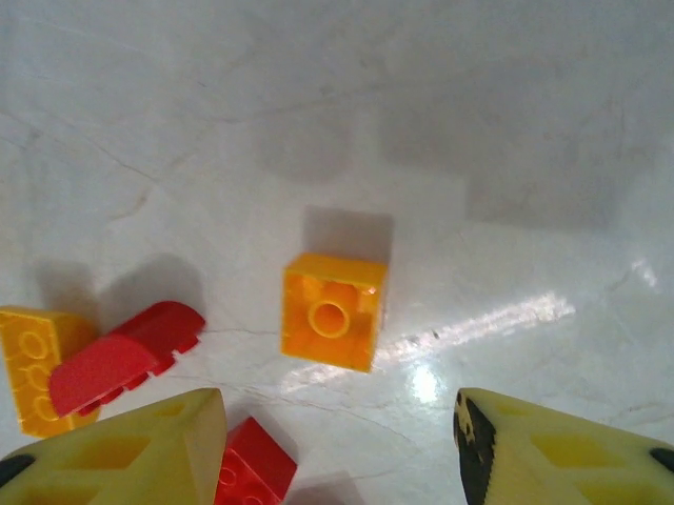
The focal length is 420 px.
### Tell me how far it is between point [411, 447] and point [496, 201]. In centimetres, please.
10.2 centimetres

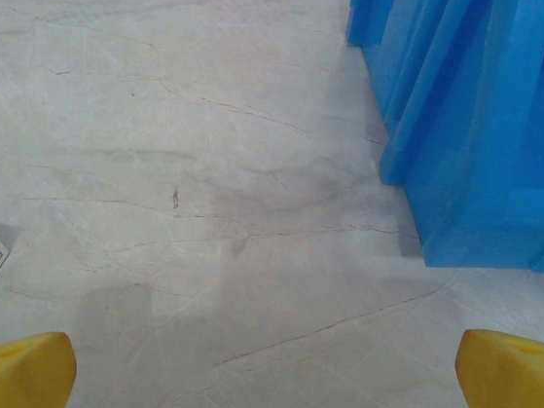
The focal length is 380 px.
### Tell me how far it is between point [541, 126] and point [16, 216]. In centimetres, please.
29.7 centimetres

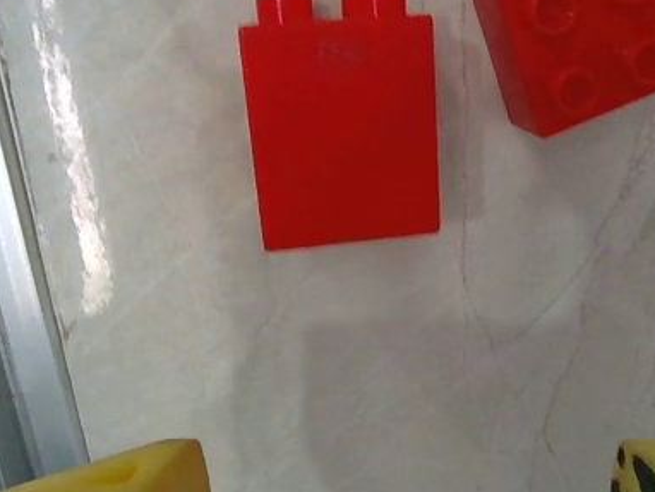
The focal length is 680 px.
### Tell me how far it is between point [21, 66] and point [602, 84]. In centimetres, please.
11.3 centimetres

